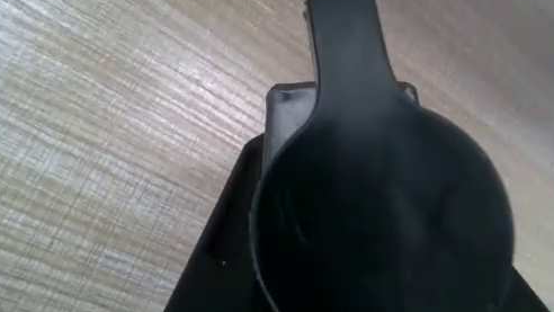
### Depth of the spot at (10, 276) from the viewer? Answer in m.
0.149m

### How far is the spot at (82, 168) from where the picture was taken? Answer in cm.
15.8cm

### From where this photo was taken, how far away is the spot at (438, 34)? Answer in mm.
223mm

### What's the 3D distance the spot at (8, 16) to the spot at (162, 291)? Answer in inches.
5.1in

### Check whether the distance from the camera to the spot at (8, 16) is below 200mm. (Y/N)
Y

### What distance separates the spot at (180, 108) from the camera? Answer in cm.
17.1cm

